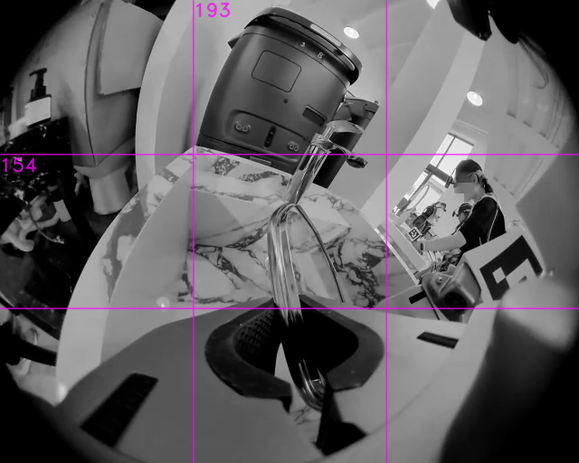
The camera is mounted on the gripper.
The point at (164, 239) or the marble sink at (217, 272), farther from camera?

the marble sink at (217, 272)

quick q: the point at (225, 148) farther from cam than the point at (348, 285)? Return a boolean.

true

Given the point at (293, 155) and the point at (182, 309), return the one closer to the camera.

the point at (182, 309)

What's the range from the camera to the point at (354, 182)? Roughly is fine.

roughly 53 cm

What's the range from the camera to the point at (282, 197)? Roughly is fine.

roughly 29 cm

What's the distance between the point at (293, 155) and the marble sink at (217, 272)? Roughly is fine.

roughly 57 cm

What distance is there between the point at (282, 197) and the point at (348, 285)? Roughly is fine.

roughly 29 cm

